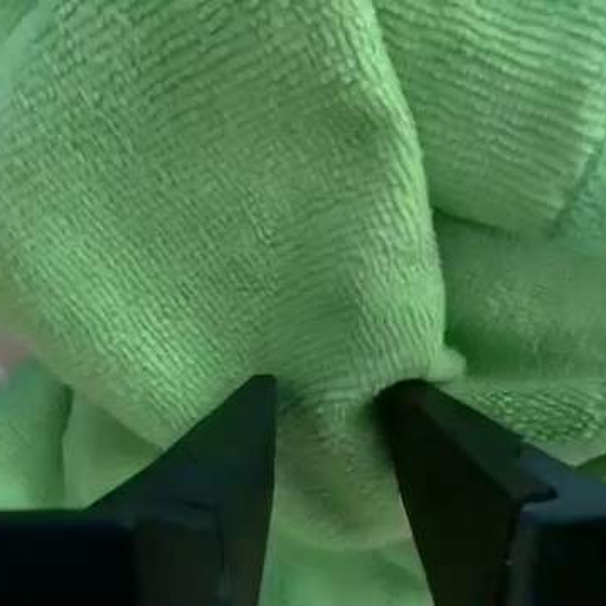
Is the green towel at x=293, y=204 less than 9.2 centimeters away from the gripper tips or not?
Yes.
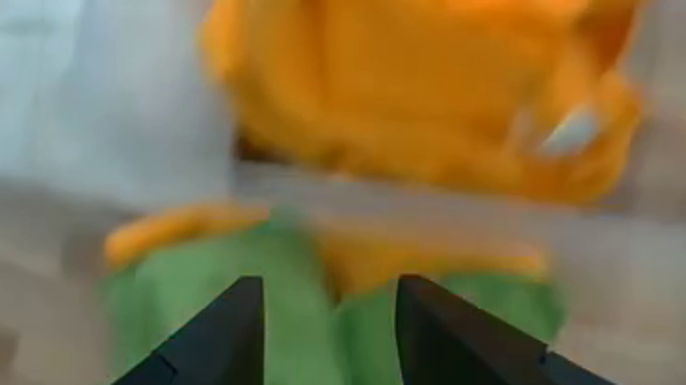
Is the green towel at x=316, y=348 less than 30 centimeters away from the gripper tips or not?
Yes.
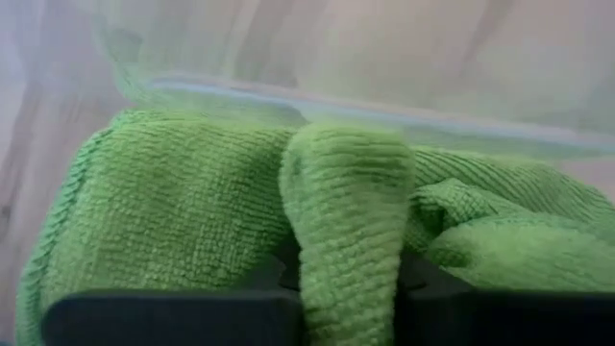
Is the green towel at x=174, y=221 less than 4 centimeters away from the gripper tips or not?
No.
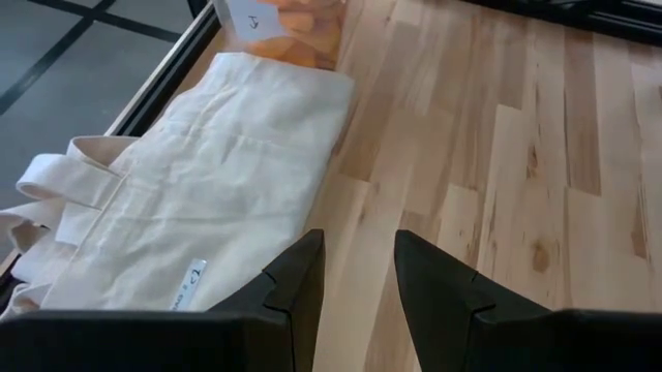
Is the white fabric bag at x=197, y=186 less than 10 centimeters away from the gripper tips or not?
No.
